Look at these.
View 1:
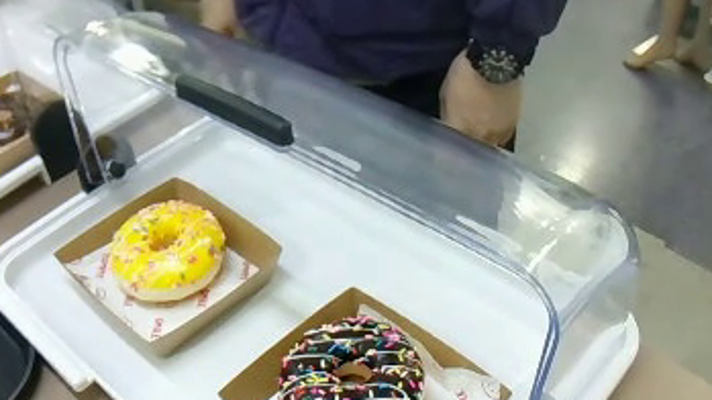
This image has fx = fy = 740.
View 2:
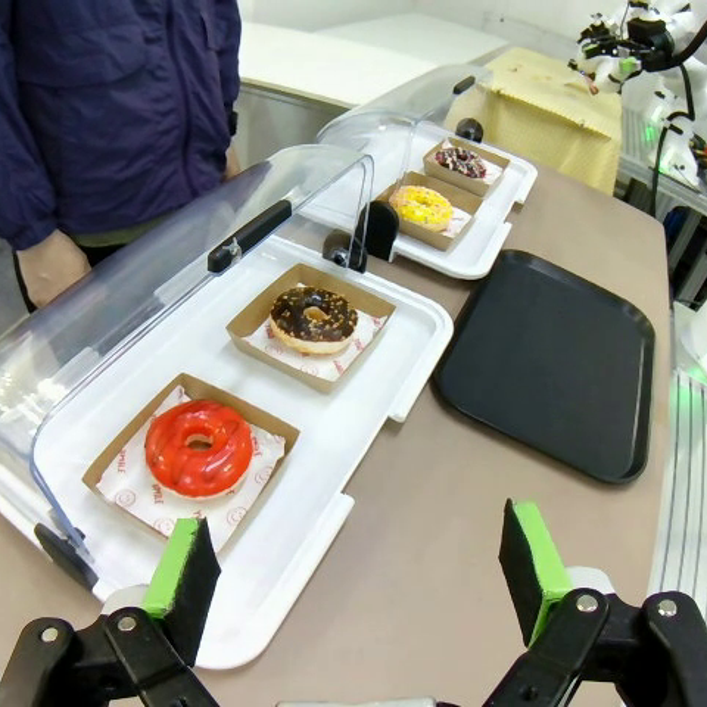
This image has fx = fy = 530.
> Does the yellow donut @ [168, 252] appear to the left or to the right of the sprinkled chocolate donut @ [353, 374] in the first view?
Left.
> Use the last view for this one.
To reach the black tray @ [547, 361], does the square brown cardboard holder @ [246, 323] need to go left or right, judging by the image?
Right.
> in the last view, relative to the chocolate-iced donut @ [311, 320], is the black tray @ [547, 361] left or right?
Right.
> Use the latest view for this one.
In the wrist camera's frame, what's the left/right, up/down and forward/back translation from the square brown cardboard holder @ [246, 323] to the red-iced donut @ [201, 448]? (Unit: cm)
Left: 2.3cm, down: 11.3cm and back: 12.2cm.
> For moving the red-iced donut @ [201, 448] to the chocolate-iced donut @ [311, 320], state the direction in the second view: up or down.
Up.
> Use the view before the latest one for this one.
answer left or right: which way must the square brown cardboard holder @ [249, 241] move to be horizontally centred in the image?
Right.
